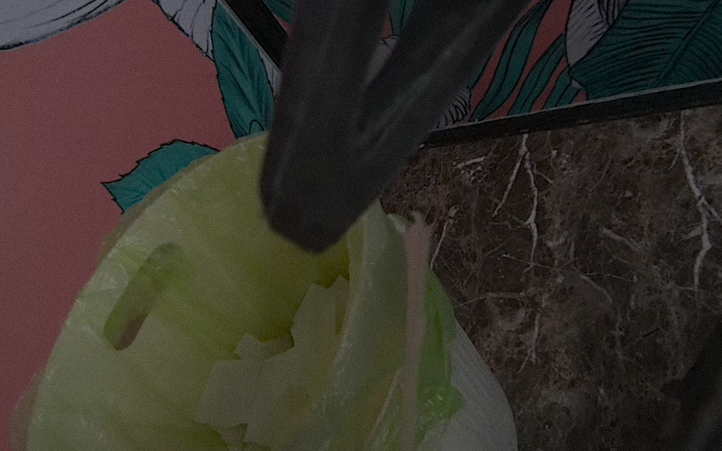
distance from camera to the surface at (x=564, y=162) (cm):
62
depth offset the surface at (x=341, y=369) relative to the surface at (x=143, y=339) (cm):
-20
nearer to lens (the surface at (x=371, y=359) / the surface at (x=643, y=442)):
surface at (x=371, y=359)
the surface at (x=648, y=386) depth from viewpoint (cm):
45
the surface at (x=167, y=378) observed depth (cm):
47
